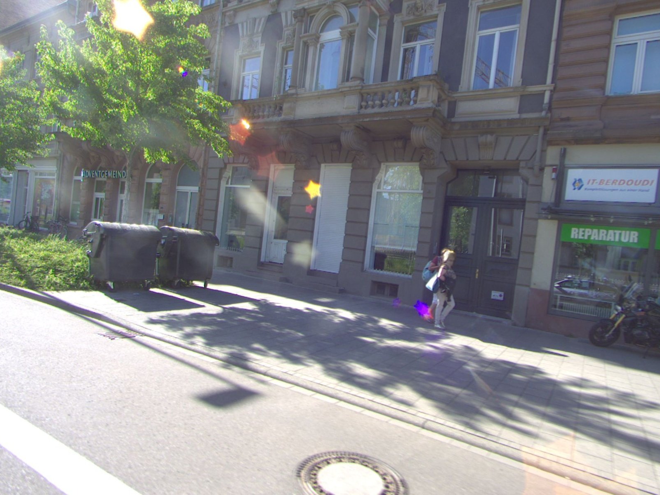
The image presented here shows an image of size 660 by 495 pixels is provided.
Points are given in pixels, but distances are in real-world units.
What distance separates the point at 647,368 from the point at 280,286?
908 centimetres

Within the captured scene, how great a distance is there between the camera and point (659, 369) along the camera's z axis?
6.46m

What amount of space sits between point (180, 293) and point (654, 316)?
386 inches

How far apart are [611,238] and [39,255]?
12.6m

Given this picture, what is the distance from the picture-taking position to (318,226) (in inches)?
525

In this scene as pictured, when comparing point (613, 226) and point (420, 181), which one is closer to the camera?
point (613, 226)

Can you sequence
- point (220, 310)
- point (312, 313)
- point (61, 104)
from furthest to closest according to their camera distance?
point (61, 104)
point (312, 313)
point (220, 310)

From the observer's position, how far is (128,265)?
8958 mm

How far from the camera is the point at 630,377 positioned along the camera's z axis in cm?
589

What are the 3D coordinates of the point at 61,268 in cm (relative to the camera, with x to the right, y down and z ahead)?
(-583, 44, 915)

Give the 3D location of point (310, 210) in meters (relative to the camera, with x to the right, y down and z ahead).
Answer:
(-0.61, -1.13, 13.14)

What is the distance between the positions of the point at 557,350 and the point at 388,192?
6.42 meters

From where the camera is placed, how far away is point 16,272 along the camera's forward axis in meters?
8.95

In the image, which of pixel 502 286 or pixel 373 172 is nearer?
pixel 502 286

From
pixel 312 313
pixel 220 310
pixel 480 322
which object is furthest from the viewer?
pixel 480 322

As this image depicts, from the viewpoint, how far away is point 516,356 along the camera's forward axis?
6562mm

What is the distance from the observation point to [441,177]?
10.9 m

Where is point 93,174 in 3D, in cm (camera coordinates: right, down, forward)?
(-1153, -344, 2063)

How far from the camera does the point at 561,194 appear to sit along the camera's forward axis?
9051 millimetres

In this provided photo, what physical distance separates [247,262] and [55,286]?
6.62 m

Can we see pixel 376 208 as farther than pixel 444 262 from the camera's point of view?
Yes

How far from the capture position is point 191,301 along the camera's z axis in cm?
871

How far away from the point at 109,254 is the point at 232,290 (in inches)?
119
